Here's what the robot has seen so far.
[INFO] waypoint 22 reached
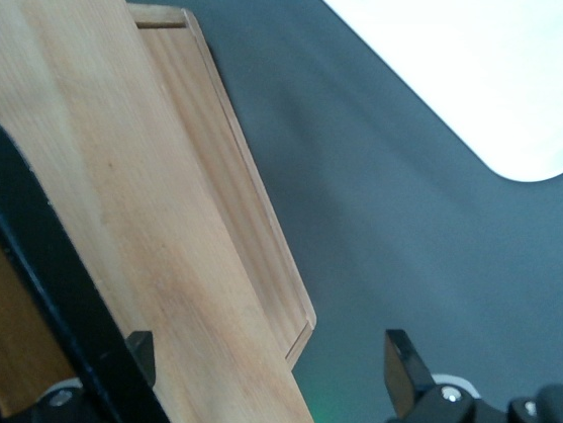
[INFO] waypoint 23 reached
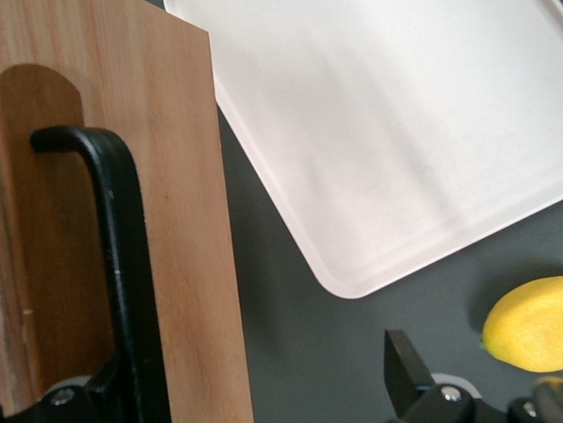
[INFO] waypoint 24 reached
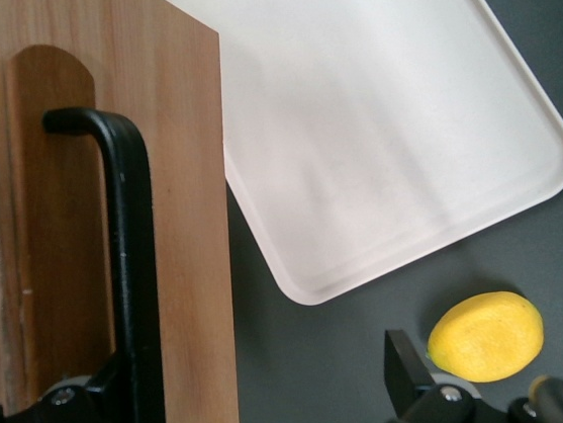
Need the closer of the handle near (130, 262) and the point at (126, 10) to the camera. handle near (130, 262)
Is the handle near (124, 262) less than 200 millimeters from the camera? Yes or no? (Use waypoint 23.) yes
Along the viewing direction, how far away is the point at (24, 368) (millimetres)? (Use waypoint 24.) 122
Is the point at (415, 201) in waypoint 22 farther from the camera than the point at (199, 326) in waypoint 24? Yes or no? yes
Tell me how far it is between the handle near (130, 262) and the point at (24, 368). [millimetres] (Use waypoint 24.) 47
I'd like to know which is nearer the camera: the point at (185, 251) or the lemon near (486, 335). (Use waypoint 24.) point at (185, 251)
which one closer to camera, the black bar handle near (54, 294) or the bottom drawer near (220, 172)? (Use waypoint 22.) black bar handle
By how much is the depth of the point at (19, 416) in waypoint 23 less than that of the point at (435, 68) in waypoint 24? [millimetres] 206
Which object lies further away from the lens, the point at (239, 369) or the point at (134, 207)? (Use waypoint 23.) point at (239, 369)
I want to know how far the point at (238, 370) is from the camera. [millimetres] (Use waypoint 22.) 188
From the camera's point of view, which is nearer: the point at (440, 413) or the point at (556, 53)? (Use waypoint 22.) point at (440, 413)
